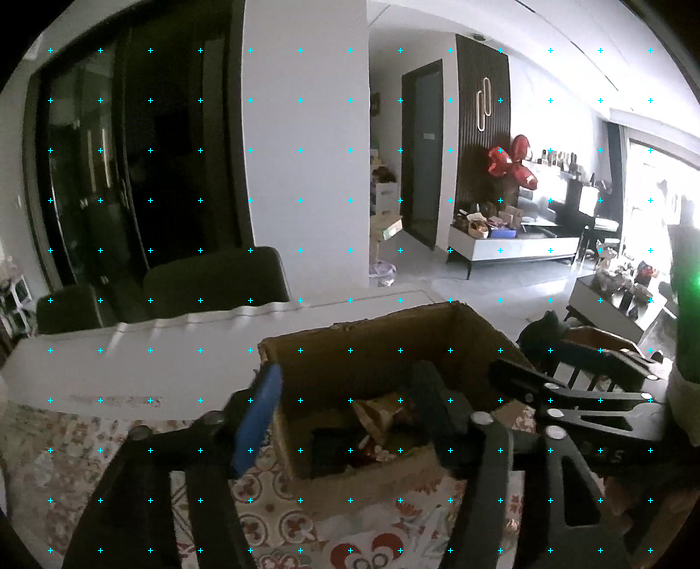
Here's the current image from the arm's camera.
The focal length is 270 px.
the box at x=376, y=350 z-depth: 0.3 metres
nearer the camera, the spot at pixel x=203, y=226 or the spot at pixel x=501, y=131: the spot at pixel x=203, y=226
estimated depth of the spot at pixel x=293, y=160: 1.1 metres
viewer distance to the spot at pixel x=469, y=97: 1.7 metres
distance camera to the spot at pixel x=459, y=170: 2.1 metres
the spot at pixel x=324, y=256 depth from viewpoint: 1.4 metres
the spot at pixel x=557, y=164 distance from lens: 2.2 metres
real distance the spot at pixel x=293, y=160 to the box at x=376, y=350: 1.1 metres
